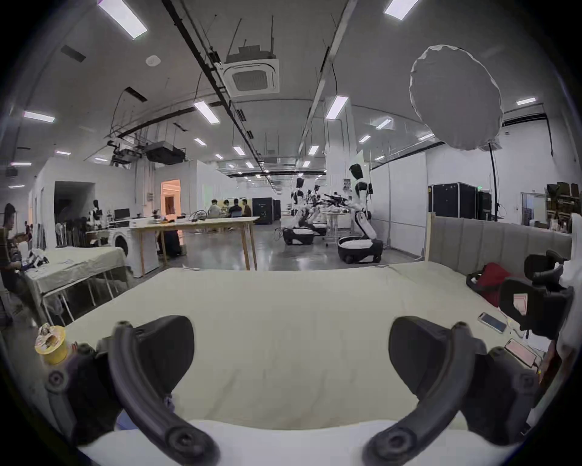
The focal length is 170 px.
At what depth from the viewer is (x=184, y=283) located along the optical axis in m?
0.856

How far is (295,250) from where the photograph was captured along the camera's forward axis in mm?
3569

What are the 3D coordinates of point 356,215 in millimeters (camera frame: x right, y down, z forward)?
(1014, -284, 2559)

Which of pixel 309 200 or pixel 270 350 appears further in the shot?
pixel 309 200

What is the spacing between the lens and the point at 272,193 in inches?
326.52

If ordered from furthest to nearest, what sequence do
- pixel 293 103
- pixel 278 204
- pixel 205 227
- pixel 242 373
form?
pixel 278 204, pixel 293 103, pixel 205 227, pixel 242 373

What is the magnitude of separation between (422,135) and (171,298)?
10457mm

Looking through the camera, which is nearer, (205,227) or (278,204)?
(205,227)

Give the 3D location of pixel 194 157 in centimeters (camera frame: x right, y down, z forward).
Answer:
(-507.1, -396.5, 755.2)

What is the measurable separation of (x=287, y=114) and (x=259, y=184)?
3.603 metres

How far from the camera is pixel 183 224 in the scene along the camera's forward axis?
1743mm

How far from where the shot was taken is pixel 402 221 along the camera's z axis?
2780 mm

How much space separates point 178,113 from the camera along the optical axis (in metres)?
3.302

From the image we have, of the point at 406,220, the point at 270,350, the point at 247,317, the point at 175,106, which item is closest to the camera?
the point at 270,350

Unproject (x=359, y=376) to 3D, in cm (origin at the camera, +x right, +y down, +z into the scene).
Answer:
(16.4, 34.3, 29.7)

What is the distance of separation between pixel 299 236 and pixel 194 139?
7.735m

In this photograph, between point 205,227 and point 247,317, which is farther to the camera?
point 205,227

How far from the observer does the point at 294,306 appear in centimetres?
66.6

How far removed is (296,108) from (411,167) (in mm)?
5541

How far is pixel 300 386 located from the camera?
0.959 feet

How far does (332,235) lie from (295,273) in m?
3.919

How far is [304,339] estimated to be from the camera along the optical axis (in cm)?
46.6

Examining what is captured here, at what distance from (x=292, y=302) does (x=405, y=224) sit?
2.927m
